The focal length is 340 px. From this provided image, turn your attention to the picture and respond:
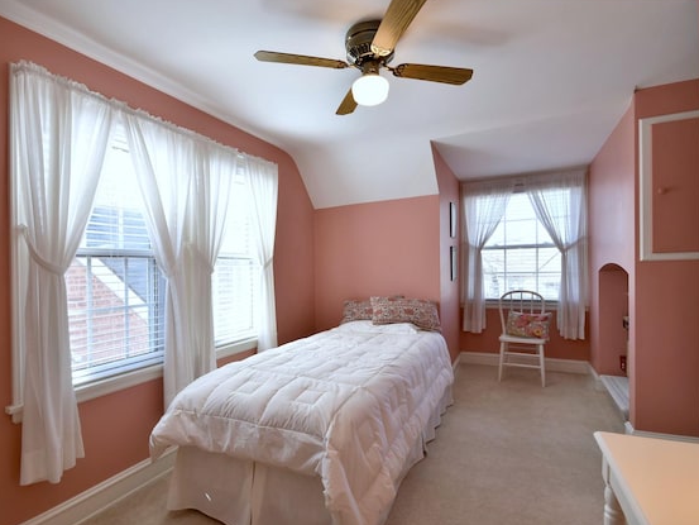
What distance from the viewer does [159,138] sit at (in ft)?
7.25

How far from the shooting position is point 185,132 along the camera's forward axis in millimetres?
2351

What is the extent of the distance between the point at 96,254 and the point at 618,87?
11.7 ft

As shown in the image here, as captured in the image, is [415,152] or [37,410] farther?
[415,152]

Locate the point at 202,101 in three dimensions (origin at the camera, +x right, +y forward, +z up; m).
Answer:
(-1.10, 2.49, 1.20)

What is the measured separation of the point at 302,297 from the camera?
3.88 m

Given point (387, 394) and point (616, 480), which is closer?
point (616, 480)

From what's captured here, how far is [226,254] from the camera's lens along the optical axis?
2894mm

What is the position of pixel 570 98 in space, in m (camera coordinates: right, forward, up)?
(1.63, 2.56, 1.22)

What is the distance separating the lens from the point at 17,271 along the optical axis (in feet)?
5.06

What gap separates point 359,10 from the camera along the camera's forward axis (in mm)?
1607

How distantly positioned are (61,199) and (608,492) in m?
2.63

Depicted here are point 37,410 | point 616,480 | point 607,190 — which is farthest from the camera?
point 607,190

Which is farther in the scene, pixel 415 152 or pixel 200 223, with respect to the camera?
pixel 415 152

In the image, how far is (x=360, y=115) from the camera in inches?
110

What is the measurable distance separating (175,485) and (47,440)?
0.64m

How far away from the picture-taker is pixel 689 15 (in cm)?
171

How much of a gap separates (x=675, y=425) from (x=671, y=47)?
92.4 inches

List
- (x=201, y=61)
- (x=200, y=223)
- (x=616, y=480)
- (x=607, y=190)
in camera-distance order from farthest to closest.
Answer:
(x=607, y=190), (x=200, y=223), (x=201, y=61), (x=616, y=480)

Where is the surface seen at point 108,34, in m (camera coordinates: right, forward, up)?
(-1.28, 1.75, 1.21)

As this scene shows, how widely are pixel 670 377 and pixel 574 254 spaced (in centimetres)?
197

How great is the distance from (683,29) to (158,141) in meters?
3.06

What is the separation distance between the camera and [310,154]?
3665 millimetres
